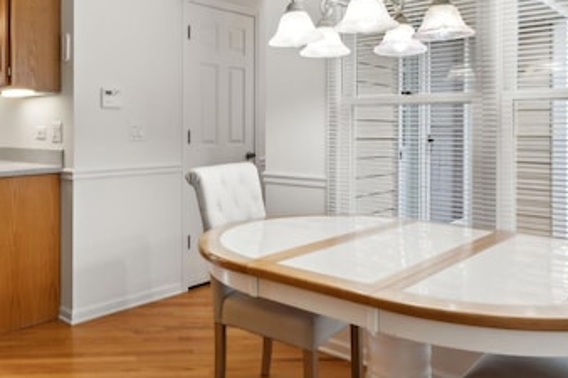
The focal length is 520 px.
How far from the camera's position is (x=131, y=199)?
3334 mm

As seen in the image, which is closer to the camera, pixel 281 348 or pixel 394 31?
pixel 394 31

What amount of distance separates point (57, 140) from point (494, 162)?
2.40m

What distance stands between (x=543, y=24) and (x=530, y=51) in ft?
0.37

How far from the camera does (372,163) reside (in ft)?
8.74

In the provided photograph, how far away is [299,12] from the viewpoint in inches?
71.5

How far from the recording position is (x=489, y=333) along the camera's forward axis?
1.22 metres

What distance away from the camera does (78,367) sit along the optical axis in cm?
254

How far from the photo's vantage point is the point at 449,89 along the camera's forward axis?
2.38 m

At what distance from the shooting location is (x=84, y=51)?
2959 millimetres

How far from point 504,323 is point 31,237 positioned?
8.58 ft

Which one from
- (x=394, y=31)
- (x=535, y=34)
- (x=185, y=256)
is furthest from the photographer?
(x=185, y=256)

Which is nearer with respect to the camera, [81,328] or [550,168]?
[550,168]

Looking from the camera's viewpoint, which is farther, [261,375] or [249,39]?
[249,39]

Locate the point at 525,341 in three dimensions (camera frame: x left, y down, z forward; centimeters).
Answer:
(-51, 32, 121)

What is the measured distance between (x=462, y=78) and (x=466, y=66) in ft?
0.17

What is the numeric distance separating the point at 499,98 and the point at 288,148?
1.10 metres

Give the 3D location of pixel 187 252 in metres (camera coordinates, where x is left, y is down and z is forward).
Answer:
(0.70, 0.45, 3.75)

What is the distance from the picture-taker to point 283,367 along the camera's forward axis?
265 centimetres

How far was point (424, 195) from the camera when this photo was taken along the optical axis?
2527 millimetres

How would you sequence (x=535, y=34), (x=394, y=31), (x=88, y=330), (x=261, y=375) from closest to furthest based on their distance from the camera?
1. (x=394, y=31)
2. (x=535, y=34)
3. (x=261, y=375)
4. (x=88, y=330)

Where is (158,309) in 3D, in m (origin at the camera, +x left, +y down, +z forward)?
(0.81, 0.76, 3.36)

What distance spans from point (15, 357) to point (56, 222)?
2.57ft
